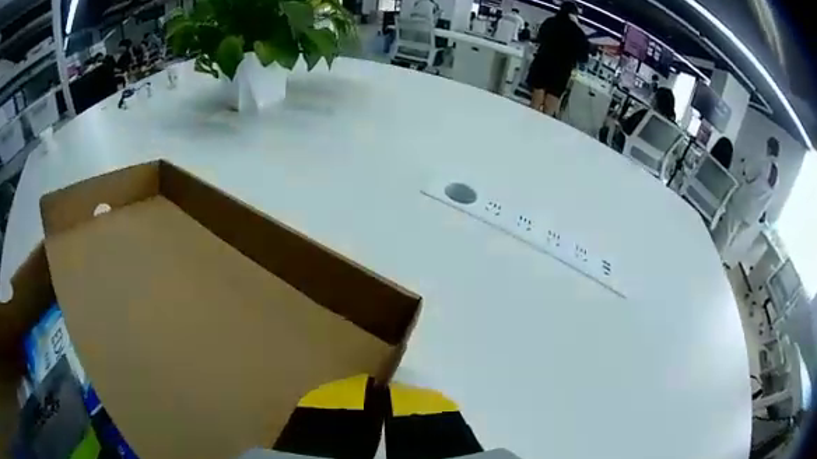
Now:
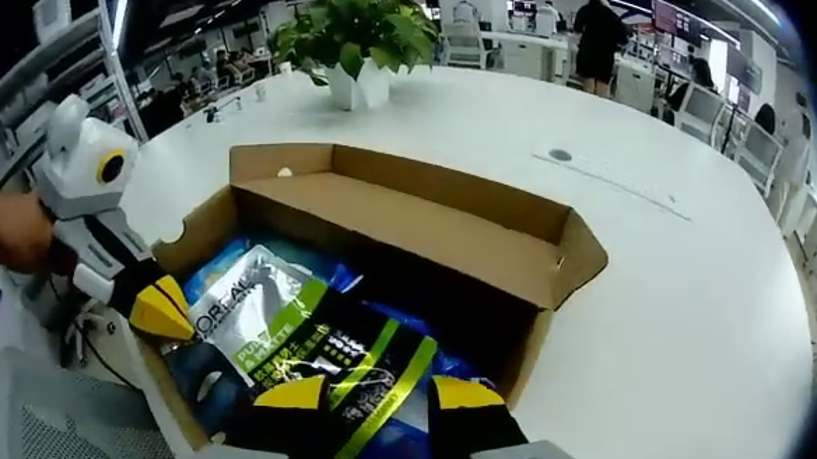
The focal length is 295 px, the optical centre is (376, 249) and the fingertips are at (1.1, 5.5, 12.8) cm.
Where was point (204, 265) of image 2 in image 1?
[36, 324]
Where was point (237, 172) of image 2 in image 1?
[50, 223]
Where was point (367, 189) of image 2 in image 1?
[182, 232]
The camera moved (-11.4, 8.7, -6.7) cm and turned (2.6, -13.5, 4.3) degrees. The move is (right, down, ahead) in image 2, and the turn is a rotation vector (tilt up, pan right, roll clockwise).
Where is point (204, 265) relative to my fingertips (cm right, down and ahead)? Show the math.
Match in image 1: (36, 324)
Lens distortion: too large to triangulate
Estimated depth ≈ 26.7 cm
Right of the camera ≈ -17.6 cm
Down from the camera ≈ 1.6 cm
Offset = (right, down, depth) - fingertips = (-17.6, 1.6, 26.7) - (1.1, 5.5, 12.8) = (-18.7, -3.9, 13.9) cm
If I closed now, would that point be between the fingertips? no
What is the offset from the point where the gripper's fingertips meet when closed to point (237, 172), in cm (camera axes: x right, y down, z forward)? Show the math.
Match in image 1: (50, 223)
Lens distortion: too large to triangulate
Estimated depth ≈ 27.2 cm
Right of the camera ≈ -14.3 cm
Down from the camera ≈ -7.9 cm
Offset = (right, down, depth) - fingertips = (-14.3, -7.9, 27.2) - (1.1, 5.5, 12.8) = (-15.4, -13.4, 14.4) cm
If I closed now, would that point be between the fingertips? no
